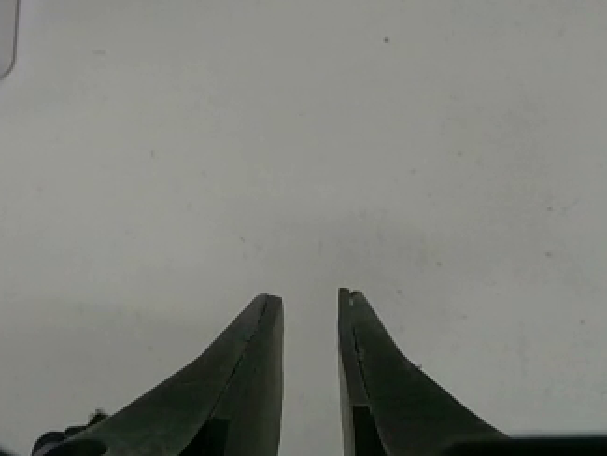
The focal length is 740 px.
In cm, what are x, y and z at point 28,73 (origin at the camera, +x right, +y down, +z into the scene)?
(-17.2, -9.7, 46.8)

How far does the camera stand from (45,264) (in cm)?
43.3

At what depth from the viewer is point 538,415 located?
27.3 centimetres

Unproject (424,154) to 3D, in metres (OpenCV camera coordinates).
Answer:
(0.052, -0.031, 0.313)

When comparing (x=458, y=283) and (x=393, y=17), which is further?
(x=393, y=17)

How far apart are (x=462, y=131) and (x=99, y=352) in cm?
22.5

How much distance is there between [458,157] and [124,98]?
8.06 inches

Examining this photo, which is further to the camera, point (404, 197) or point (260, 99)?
point (260, 99)

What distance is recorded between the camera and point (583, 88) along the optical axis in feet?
0.920

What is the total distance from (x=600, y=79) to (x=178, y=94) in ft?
0.710

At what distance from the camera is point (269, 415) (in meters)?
0.118

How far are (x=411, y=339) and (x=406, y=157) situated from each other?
77 mm

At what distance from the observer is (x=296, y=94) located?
35.4cm

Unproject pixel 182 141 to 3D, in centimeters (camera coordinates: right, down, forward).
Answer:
(-6.3, -4.6, 38.9)

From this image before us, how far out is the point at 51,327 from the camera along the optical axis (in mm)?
422

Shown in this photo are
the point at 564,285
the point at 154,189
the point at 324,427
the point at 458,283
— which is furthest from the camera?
the point at 154,189

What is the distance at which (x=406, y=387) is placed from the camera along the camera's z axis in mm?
94

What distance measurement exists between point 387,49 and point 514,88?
6.4 centimetres

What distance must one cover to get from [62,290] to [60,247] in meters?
0.025

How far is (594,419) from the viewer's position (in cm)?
26.2

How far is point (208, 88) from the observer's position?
385mm

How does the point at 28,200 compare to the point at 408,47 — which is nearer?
the point at 408,47

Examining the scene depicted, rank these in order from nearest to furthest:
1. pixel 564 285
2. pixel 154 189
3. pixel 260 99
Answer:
pixel 564 285
pixel 260 99
pixel 154 189
